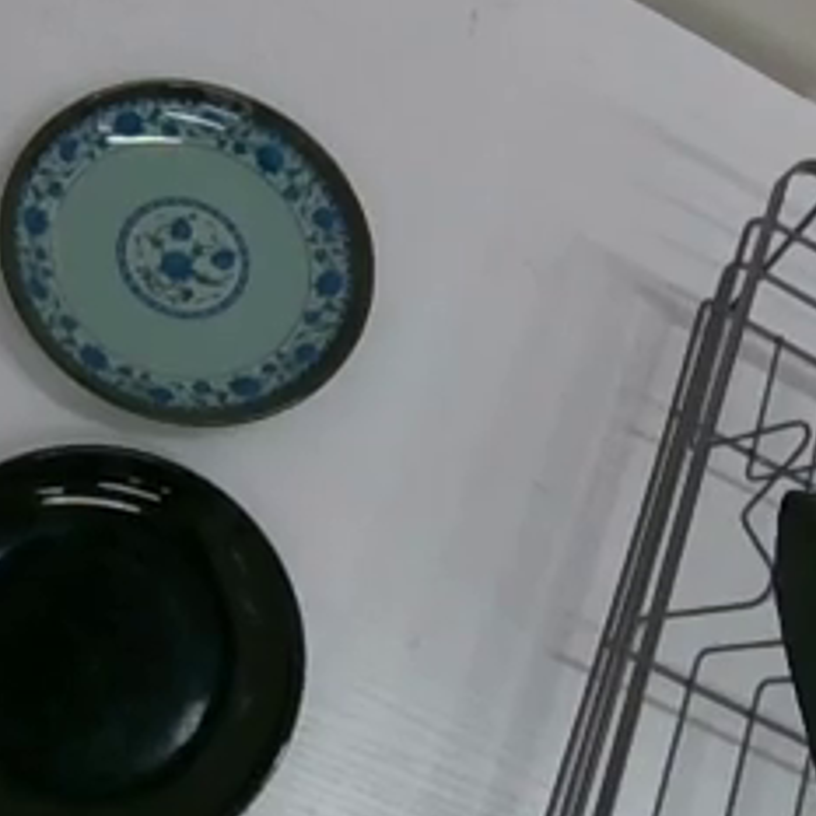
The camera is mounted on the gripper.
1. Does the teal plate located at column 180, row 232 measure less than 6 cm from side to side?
no
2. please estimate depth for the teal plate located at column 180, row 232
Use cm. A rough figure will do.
56 cm
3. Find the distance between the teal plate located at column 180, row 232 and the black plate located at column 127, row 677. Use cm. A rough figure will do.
18 cm
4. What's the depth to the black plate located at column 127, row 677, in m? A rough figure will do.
0.49 m
